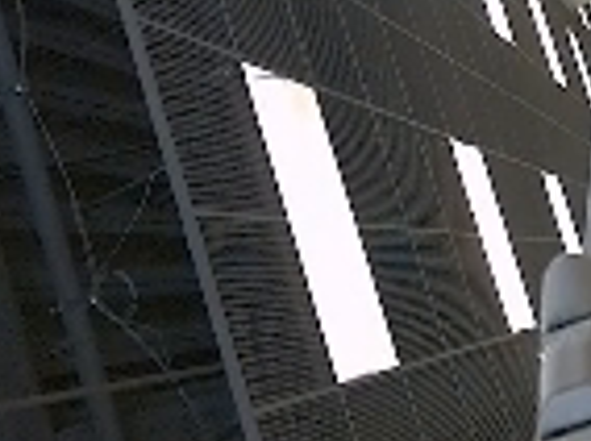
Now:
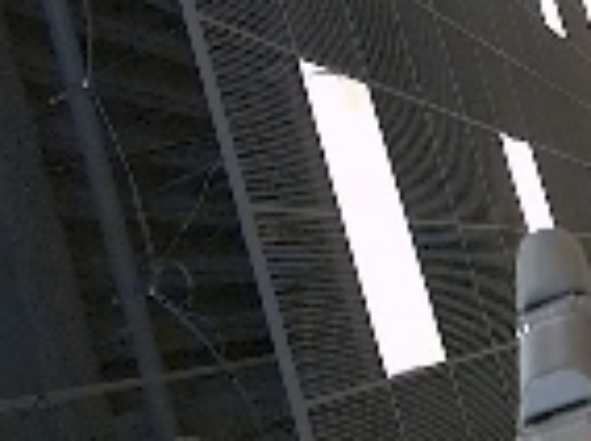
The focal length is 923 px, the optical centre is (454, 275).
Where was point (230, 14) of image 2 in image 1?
[172, 20]
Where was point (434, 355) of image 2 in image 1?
[389, 359]
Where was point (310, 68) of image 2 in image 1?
[255, 72]
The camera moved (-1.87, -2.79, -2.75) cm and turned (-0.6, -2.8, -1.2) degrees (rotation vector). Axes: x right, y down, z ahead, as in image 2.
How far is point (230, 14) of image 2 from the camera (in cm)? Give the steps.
In image 1: (172, 20)
Lens distortion: small, but non-square pixels can throw off triangulation
Depth ≈ 336.8 cm
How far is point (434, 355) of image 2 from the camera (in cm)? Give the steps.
In image 1: (389, 359)
Lens distortion: small, but non-square pixels can throw off triangulation
Depth ≈ 397.8 cm
